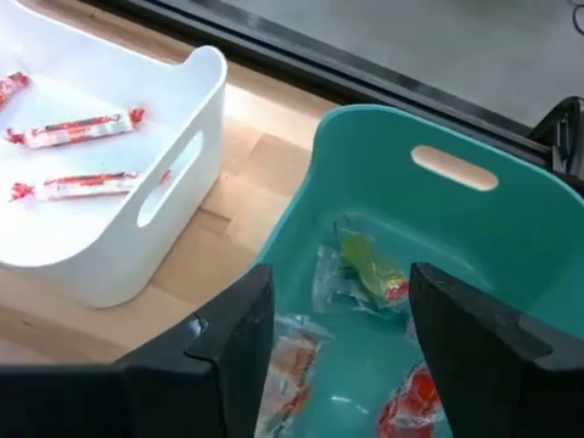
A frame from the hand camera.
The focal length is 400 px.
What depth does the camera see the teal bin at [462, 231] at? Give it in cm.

About 22.9 cm.

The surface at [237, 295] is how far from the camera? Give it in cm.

Depth: 8.3 cm.

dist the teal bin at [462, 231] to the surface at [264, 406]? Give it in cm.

~14.6 cm

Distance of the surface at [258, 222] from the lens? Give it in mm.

252 mm.

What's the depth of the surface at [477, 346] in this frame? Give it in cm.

Roughly 7.2 cm from the viewpoint.

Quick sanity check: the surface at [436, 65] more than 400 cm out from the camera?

No.

